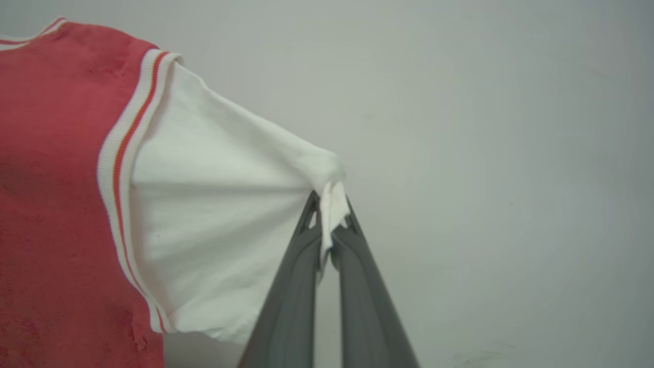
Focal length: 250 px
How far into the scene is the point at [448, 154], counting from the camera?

It's 29.8 cm away.

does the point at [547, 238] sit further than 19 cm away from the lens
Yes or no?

Yes.

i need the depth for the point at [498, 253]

It's 33.2 cm away.

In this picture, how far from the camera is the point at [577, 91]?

Roughly 26.6 cm from the viewpoint.

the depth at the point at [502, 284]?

34.6 cm, roughly.

